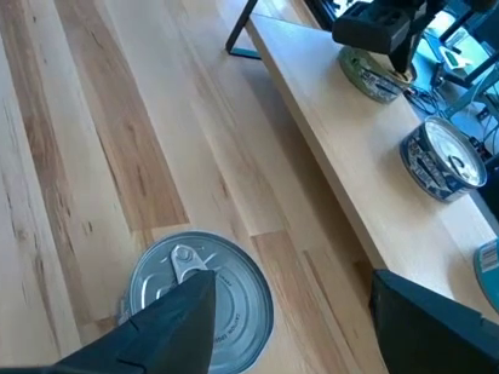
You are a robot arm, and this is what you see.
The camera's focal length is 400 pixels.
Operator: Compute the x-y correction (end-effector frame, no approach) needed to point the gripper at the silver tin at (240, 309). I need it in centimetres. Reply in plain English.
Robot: Correction is 2.3 centimetres to the left and 7.4 centimetres down.
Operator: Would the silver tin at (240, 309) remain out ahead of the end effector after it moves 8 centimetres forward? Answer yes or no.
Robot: Yes.
